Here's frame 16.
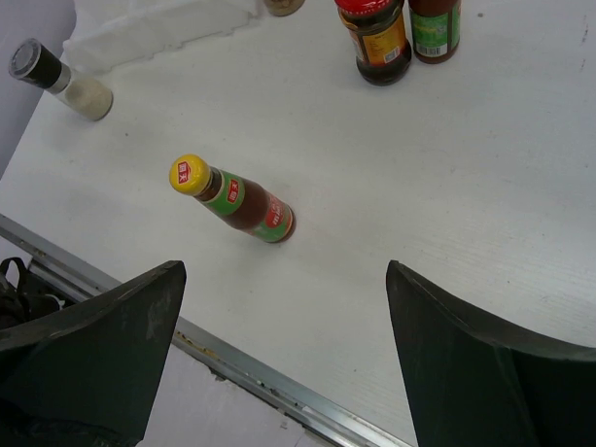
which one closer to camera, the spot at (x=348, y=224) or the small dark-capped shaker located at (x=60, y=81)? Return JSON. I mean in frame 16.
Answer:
{"result": "spot at (x=348, y=224)"}
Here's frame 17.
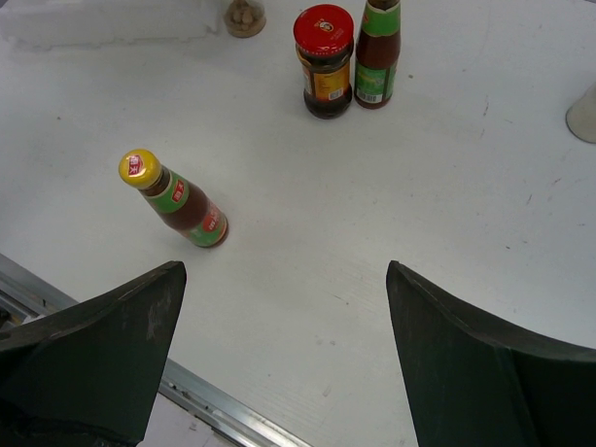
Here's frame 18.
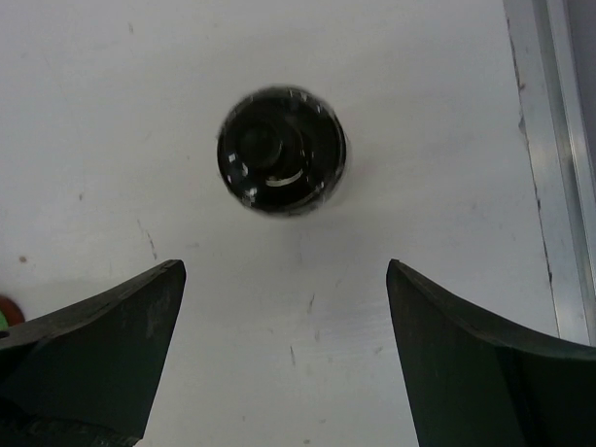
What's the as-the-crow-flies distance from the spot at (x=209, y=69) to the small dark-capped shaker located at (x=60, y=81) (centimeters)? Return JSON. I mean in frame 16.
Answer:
{"result_cm": 21.9}
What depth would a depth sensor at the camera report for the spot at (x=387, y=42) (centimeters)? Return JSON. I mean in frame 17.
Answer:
{"result_cm": 41.6}
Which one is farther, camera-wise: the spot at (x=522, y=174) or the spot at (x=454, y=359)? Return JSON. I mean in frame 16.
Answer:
{"result": "spot at (x=522, y=174)"}
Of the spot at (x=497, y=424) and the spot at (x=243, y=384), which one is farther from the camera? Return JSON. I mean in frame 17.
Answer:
{"result": "spot at (x=243, y=384)"}
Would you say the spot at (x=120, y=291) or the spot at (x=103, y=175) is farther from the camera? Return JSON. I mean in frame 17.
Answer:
{"result": "spot at (x=103, y=175)"}
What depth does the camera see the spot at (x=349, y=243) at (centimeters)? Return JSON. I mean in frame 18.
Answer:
{"result_cm": 27.5}
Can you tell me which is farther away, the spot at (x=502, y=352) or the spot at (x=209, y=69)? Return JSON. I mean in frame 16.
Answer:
{"result": "spot at (x=209, y=69)"}
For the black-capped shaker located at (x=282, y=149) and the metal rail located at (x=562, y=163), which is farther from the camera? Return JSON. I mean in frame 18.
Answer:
{"result": "metal rail"}
